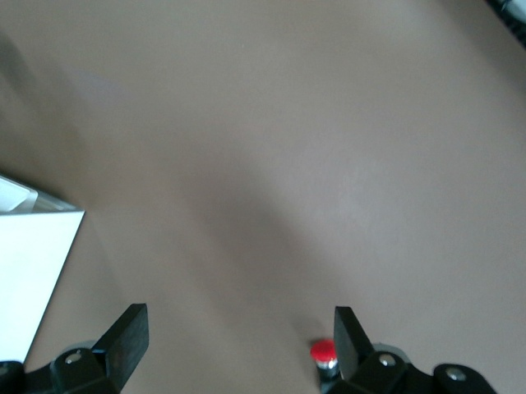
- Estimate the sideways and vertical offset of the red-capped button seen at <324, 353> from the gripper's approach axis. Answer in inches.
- 3.4 in to the right and 6.3 in down.
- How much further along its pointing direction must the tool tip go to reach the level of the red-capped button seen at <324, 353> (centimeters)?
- 21.2 cm.
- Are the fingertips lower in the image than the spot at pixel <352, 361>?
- No.
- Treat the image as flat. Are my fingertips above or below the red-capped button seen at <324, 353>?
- Above.
